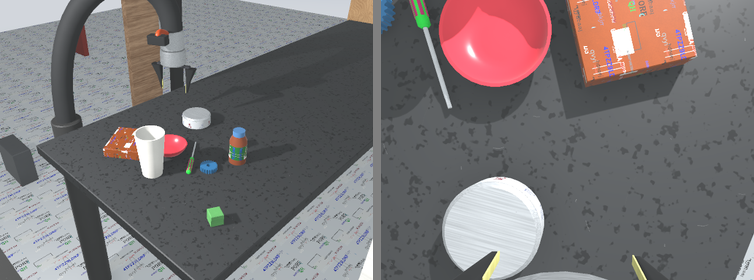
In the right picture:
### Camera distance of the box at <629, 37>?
0.228 metres

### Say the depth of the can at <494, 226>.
0.224 metres

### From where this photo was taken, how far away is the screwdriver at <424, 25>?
0.247 metres

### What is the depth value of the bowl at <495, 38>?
0.252 metres

